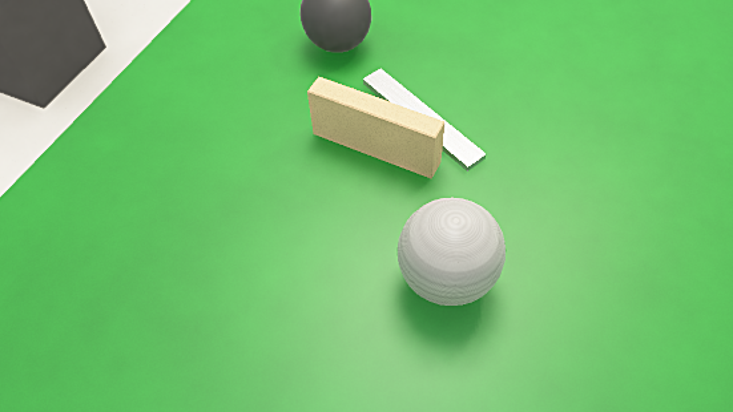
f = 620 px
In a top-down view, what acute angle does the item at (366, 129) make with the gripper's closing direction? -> 25°
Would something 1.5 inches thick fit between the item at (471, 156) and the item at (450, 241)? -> yes
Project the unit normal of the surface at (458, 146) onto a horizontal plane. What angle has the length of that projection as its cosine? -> 89°
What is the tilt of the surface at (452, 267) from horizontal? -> 49°
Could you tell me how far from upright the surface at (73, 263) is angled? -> 90°
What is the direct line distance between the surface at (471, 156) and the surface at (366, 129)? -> 2.7 inches
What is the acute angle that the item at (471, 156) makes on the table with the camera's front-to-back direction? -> 37°
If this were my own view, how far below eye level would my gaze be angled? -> 53°
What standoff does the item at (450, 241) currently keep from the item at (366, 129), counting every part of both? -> 1.7 inches
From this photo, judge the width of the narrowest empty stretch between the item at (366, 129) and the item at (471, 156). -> 0.3 inches
